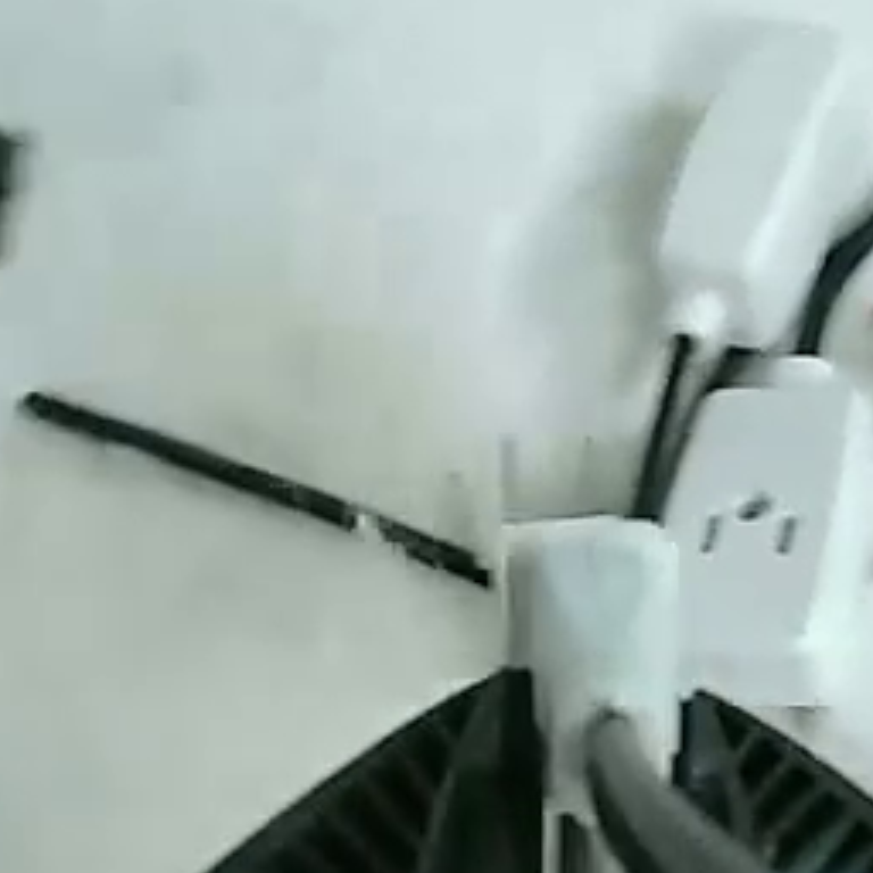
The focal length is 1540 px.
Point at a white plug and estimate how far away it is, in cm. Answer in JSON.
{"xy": [745, 233], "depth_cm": 26.9}
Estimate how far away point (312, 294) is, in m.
0.27
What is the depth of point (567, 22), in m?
0.30
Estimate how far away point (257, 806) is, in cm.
24.2
